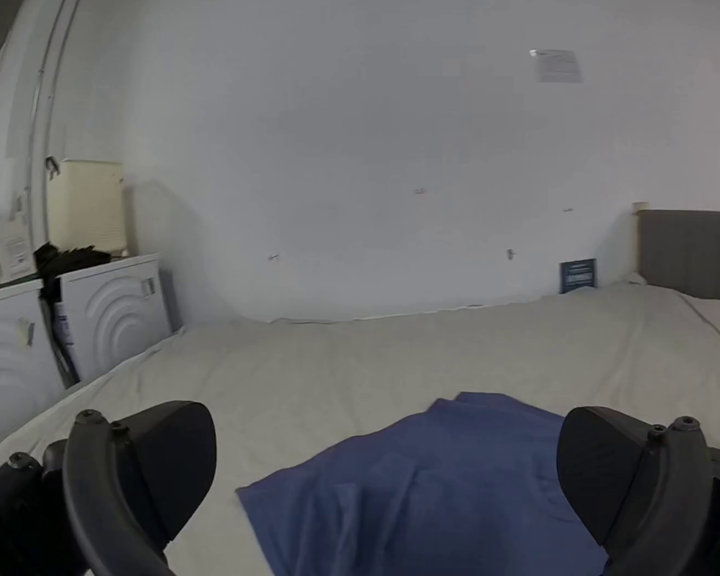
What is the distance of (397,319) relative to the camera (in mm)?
1095

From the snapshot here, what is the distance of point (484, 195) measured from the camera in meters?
1.095

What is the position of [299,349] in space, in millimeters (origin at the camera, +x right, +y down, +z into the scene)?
(-183, 186, 927)

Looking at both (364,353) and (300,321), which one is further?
(300,321)

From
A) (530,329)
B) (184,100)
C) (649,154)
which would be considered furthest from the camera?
(184,100)

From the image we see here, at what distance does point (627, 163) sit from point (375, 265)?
1.202 meters

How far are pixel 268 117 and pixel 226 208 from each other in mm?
443

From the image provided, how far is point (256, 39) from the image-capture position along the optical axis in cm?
109.4

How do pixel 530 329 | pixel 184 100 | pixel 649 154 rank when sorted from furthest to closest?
1. pixel 184 100
2. pixel 649 154
3. pixel 530 329

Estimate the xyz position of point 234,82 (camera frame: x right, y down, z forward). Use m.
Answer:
(-0.609, -0.923, 1.164)

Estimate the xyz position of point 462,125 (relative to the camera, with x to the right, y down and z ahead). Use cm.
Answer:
(39.2, -62.7, 104.6)

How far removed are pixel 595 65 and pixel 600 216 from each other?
2.290 ft

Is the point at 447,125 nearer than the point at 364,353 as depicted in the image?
No

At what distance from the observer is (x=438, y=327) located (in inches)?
37.61

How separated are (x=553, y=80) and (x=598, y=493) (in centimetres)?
144.7

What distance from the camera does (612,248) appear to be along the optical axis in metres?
1.032

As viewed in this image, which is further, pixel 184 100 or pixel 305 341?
pixel 184 100

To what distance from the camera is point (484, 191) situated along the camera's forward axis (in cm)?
109.2

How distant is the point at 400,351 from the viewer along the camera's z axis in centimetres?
82.8

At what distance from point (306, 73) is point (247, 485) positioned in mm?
1390

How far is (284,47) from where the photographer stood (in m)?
1.085

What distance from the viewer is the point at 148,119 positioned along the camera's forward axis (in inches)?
50.84

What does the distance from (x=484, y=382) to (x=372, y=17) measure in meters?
1.419
